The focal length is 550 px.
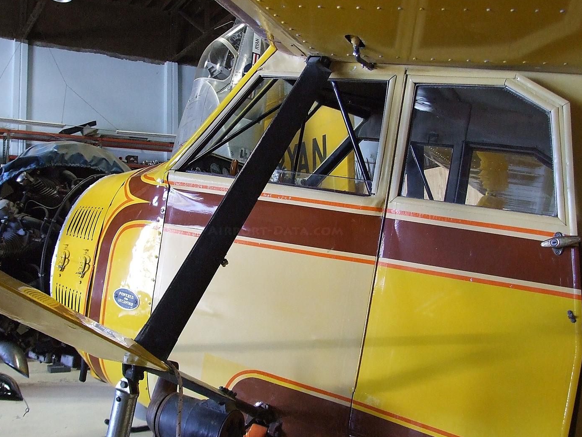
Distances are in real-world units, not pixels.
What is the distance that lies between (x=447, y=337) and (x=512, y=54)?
1070mm

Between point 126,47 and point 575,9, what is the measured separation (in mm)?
15960

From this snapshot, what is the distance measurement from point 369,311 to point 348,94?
1079 millimetres

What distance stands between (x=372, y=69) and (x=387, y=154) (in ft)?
1.27

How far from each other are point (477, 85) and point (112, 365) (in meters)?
2.24

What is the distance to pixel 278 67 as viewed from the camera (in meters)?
2.61

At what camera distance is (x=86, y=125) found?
13.3m

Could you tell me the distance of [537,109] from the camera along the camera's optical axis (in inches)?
84.4

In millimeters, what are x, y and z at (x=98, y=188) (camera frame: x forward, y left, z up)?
(3266, 1158, 178)

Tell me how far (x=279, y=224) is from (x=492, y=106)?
99 cm

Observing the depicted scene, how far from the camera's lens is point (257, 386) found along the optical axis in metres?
2.40

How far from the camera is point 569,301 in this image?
194 centimetres

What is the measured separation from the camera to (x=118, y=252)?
9.22 ft

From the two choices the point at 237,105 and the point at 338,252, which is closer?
the point at 338,252

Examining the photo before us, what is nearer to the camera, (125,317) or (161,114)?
(125,317)

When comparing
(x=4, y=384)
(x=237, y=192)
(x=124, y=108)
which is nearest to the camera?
(x=237, y=192)

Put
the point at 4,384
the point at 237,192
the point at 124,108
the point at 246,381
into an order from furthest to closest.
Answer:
the point at 124,108, the point at 4,384, the point at 246,381, the point at 237,192

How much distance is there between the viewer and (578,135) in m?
2.08

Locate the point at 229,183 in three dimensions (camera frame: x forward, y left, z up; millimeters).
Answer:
(2575, 292, 163)

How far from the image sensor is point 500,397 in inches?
80.1

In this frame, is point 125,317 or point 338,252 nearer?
point 338,252

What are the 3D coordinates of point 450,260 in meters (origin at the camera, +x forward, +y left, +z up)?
(2.11, -0.61, -0.16)

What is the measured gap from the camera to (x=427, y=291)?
7.01 feet
